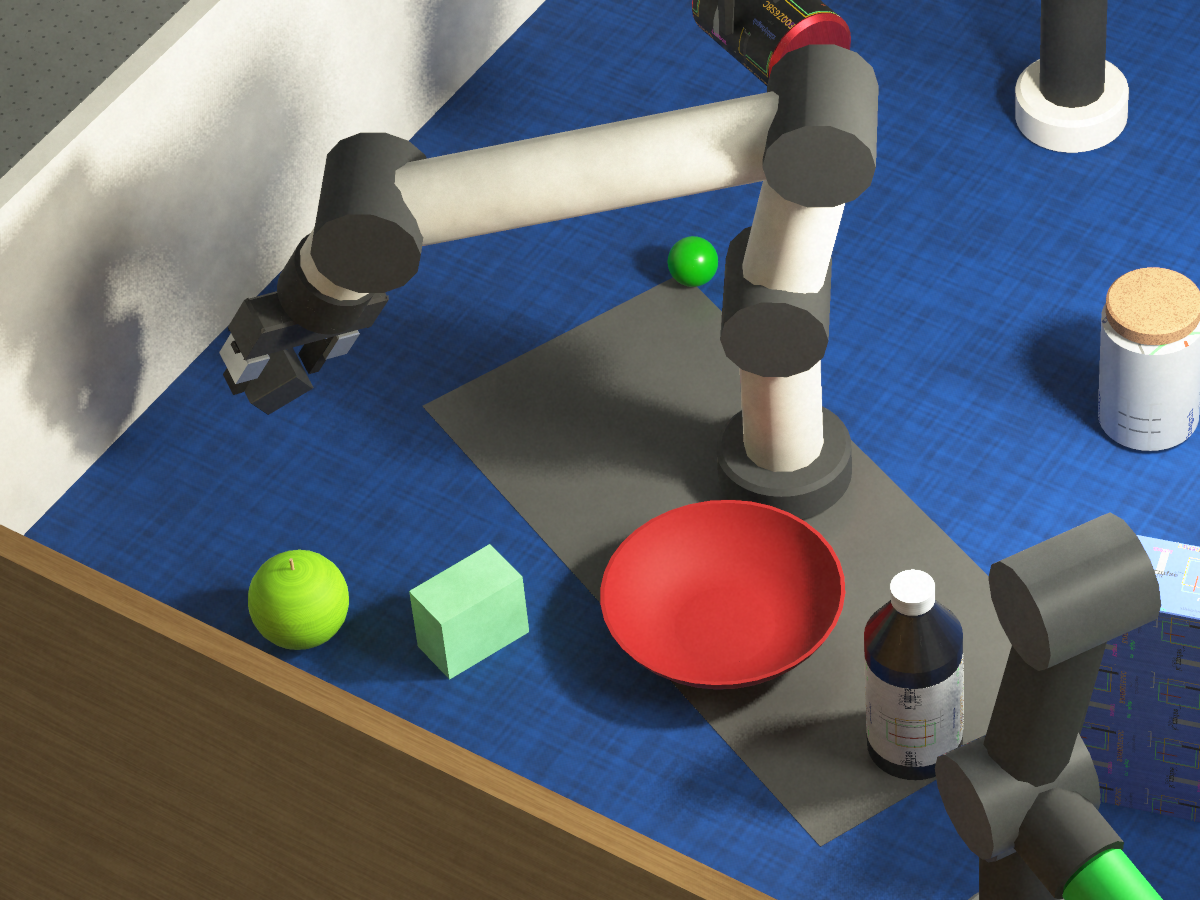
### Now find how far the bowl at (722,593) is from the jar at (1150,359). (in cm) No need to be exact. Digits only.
36

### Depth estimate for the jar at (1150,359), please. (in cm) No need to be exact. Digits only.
289

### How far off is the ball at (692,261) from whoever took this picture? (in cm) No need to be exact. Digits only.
310

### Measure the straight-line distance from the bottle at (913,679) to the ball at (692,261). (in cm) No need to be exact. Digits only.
52

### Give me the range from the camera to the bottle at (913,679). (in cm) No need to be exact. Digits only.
269

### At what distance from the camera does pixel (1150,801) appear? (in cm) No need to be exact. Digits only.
273

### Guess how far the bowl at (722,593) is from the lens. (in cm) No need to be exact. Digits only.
290

